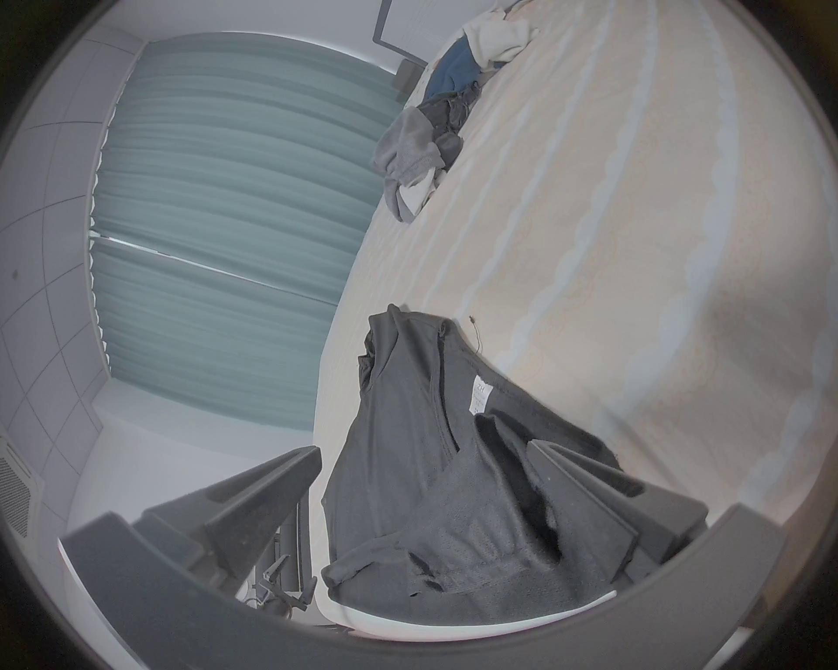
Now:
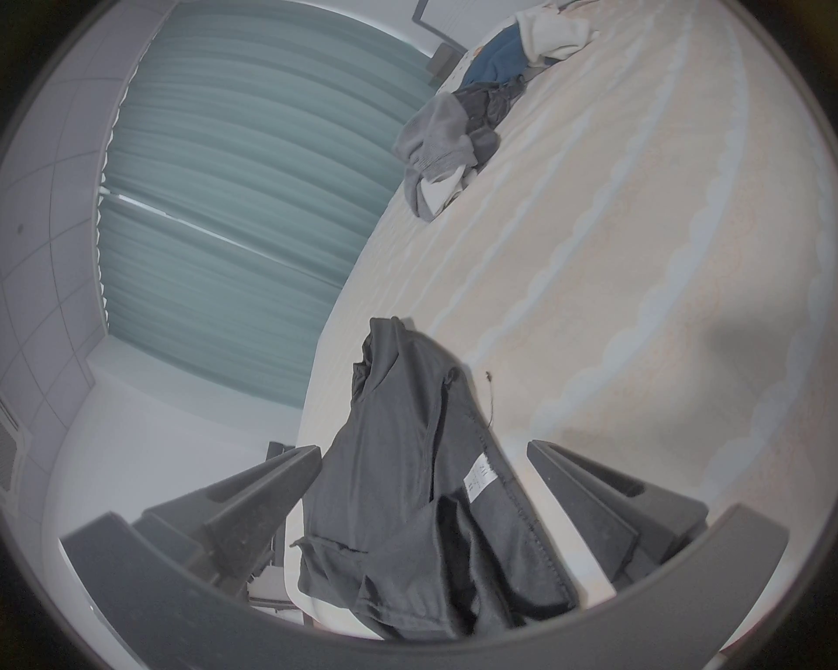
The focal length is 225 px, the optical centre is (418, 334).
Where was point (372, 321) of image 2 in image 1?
[371, 319]
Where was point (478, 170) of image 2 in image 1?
[447, 170]
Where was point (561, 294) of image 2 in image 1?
[518, 244]
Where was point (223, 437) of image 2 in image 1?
[235, 467]
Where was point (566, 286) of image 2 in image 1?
[521, 237]
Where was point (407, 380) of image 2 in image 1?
[408, 349]
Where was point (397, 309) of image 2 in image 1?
[392, 300]
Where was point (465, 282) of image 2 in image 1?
[446, 259]
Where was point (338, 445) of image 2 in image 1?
[352, 437]
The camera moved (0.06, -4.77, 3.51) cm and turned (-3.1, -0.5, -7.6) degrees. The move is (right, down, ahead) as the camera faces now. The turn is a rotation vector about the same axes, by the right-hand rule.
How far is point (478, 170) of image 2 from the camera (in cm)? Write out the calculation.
Same point in image 1: (447, 170)
Lens distortion: too large to triangulate
Depth ≈ 29.9 cm
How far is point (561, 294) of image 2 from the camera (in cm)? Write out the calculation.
Same point in image 1: (518, 244)
Lens distortion: too large to triangulate
Depth ≈ 13.6 cm
